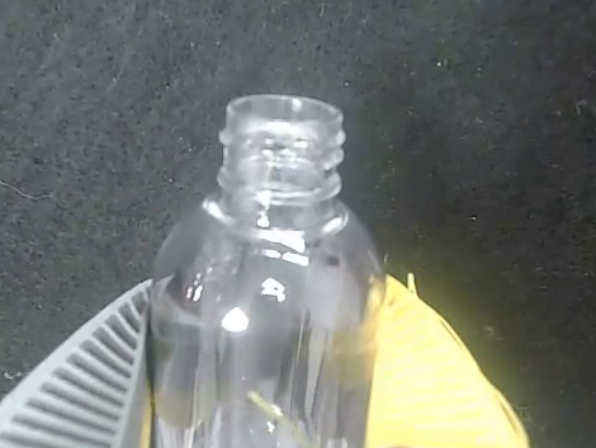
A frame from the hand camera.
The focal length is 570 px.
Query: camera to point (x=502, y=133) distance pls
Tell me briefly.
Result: Depth: 166 millimetres.
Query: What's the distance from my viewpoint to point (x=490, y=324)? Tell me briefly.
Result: Estimated at 178 millimetres.
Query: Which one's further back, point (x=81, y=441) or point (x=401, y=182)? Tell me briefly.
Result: Point (x=401, y=182) is more distant.
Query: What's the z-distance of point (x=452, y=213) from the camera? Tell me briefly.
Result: About 173 millimetres from the camera.
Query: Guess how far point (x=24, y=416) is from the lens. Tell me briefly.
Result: Point (x=24, y=416) sits about 87 millimetres away.
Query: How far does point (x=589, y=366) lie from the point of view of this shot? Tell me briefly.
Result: Its depth is about 176 millimetres.
